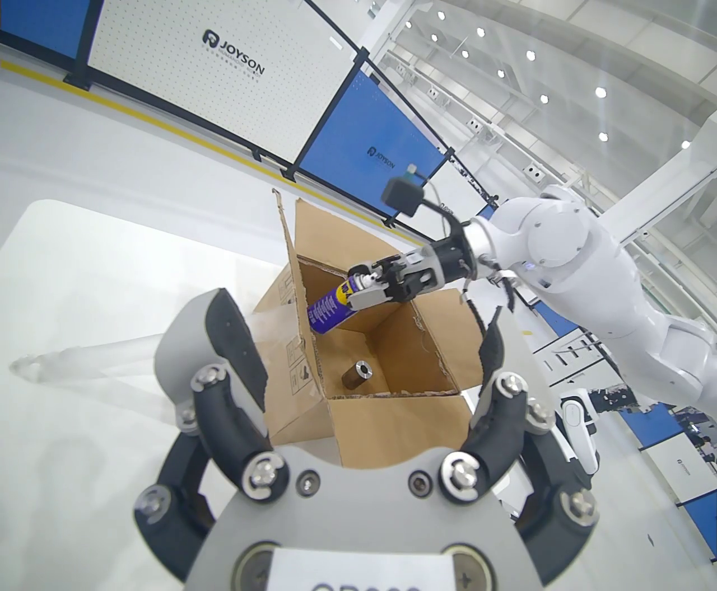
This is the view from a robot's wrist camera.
* **point (125, 174) depth value (feet):** 4.2
* **closer: point (422, 278) or point (626, 521):** point (422, 278)
* **range to point (105, 422) (feet):** 0.9
